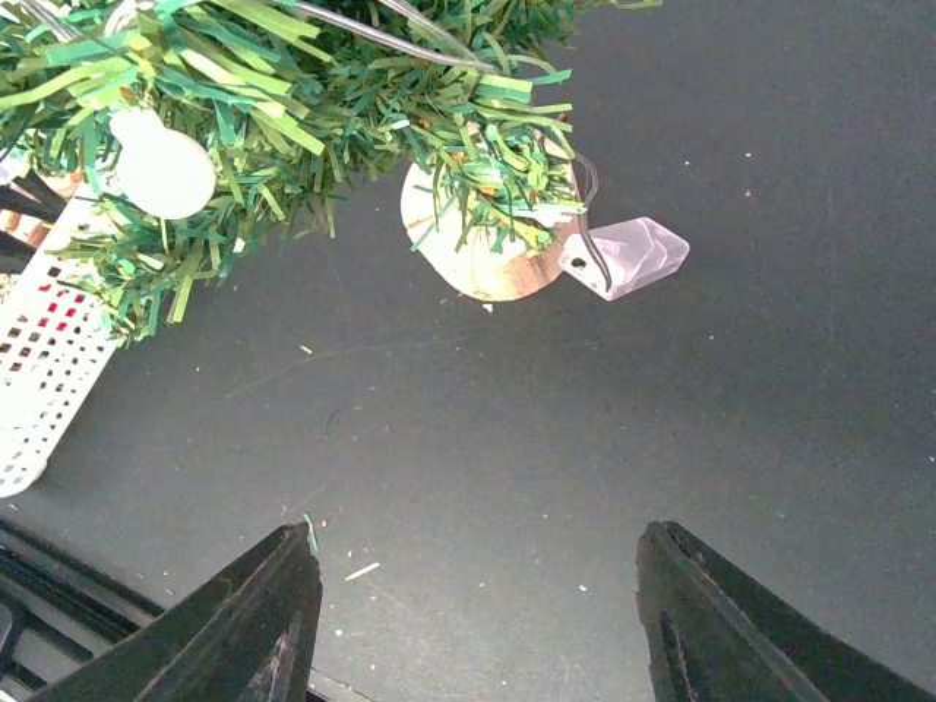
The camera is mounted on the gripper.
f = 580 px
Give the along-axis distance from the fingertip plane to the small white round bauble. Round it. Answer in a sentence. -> The forward offset of the small white round bauble from the gripper's fingertips along the gripper's axis is 0.03 m.
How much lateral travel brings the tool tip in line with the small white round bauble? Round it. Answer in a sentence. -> The TCP must translate sideways to align with the small white round bauble, by 0.06 m left.
